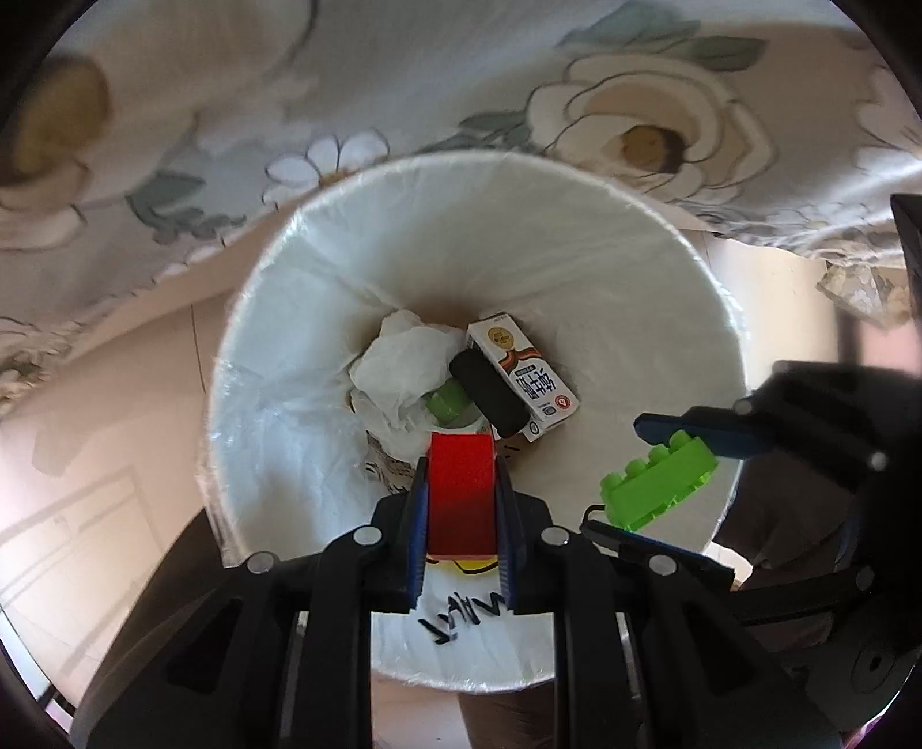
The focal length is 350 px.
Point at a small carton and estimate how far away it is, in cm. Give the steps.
Location: (497, 336)
Endpoints: (482, 320), (556, 425)
Apparent size = √((556 - 482)² + (425 - 320)²) = 128 px
Physical size ≈ 12.1 cm
Depth = focal length × physical size / apparent size = 350 × 12.1 / 128 = 33.1 cm
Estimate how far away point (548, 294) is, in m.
0.253
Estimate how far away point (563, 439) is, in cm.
31.6
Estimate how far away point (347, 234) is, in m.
0.129
